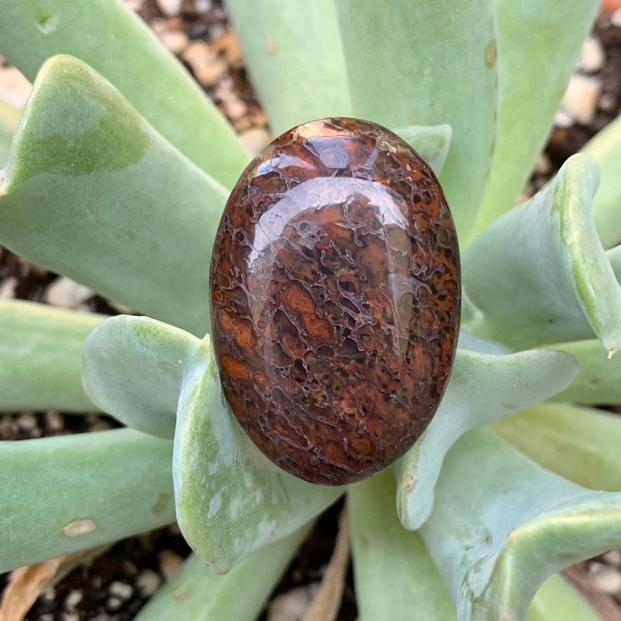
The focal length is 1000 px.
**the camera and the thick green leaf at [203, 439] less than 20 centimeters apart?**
Yes

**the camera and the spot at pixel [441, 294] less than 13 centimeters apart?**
Yes

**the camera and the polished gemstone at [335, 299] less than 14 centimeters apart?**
Yes

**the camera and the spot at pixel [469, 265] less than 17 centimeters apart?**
Yes

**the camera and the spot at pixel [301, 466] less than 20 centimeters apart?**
Yes

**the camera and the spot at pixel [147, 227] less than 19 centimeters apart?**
Yes

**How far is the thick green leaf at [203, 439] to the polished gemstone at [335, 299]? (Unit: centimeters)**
Approximately 1.8 centimeters

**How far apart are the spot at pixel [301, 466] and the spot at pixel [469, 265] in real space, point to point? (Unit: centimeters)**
Approximately 3.4 centimeters

